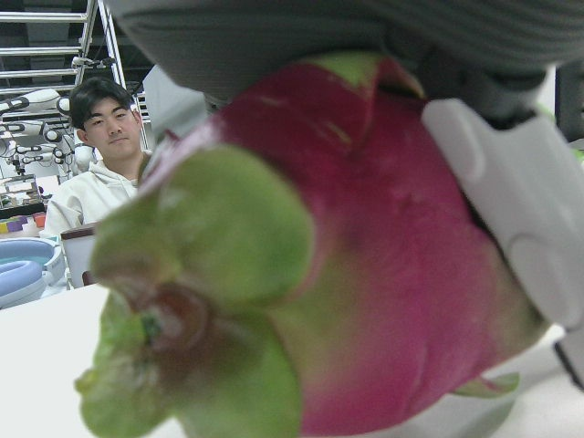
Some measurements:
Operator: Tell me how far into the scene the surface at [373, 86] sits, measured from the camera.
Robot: around 8.0 centimetres
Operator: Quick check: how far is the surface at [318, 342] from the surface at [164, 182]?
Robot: around 4.2 centimetres
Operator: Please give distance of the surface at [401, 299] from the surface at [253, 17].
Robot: around 5.8 centimetres
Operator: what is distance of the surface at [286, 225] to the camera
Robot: around 7.5 centimetres
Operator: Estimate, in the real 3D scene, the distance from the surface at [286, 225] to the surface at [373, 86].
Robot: around 3.1 centimetres
